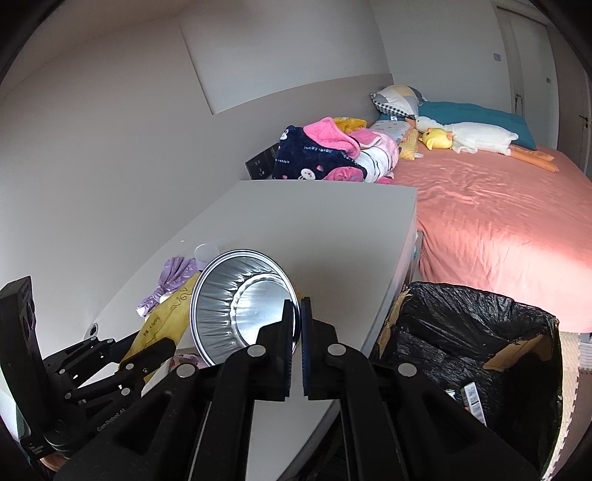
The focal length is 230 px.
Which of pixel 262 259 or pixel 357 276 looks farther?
pixel 357 276

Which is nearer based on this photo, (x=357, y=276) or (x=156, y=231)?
(x=357, y=276)

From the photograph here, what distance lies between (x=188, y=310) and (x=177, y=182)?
0.44 metres

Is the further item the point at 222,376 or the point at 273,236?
the point at 273,236

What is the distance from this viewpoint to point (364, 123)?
2.839ft

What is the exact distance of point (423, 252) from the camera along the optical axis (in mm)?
769

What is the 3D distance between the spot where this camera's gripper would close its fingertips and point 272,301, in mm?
33

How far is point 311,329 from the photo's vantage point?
93 mm

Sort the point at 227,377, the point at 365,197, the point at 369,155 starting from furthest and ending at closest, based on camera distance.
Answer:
the point at 369,155
the point at 365,197
the point at 227,377

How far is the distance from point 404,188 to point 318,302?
0.28 meters

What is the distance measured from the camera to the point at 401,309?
1.115ft

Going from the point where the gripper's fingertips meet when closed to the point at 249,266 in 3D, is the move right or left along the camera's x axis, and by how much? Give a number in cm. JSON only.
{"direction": "left", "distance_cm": 3.3}

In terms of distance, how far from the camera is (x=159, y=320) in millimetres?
154

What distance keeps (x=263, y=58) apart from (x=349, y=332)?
858 millimetres

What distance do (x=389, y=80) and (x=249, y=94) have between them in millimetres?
2196

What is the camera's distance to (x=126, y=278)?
0.42 m

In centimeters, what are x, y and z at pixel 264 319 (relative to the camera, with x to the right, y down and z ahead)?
(-2.4, 5.0, 15.7)

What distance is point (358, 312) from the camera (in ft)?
0.78

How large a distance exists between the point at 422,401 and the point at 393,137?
139.3cm

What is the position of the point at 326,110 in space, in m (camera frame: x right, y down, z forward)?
(0.140, -0.678, 0.954)

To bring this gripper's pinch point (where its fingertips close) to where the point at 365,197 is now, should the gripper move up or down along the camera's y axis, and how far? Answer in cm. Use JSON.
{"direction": "up", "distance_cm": 13.3}

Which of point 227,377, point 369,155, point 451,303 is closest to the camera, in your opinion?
point 227,377

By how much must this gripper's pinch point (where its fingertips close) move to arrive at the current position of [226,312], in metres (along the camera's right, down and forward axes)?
(-0.052, 0.009, 0.025)

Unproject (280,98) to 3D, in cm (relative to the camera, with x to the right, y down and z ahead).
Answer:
(-6.2, -55.8, 70.0)

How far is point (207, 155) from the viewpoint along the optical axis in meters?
0.54

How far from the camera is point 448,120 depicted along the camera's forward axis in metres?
1.16

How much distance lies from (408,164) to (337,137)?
653 mm
